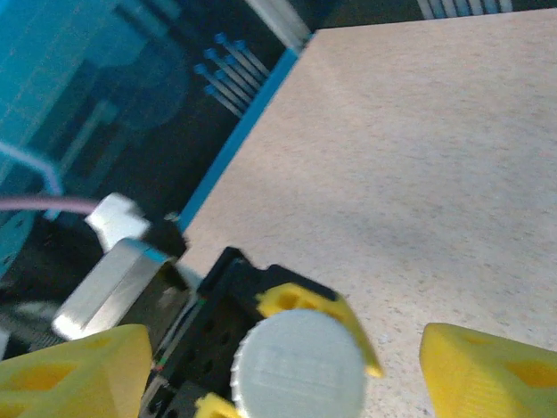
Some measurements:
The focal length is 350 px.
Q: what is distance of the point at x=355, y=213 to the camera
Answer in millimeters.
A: Around 449 mm.
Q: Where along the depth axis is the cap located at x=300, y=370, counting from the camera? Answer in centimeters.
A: Around 10.6 cm.
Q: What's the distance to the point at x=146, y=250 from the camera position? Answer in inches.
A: Around 5.3 in.
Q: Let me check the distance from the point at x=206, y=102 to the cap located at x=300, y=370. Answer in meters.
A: Around 0.686 m.
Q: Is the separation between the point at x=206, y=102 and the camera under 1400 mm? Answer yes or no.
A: Yes.
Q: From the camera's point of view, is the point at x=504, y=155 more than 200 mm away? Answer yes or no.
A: Yes.
